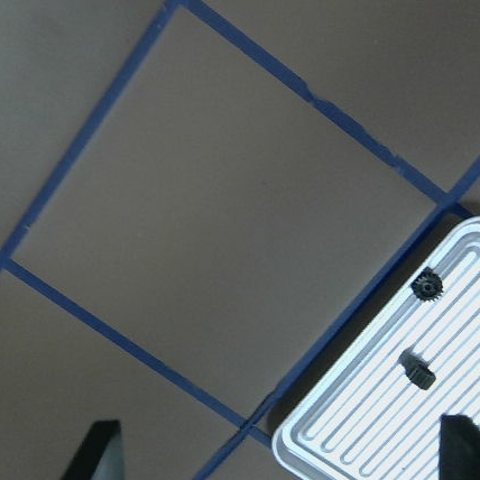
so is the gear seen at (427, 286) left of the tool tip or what no
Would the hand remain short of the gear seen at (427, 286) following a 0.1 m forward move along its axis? yes
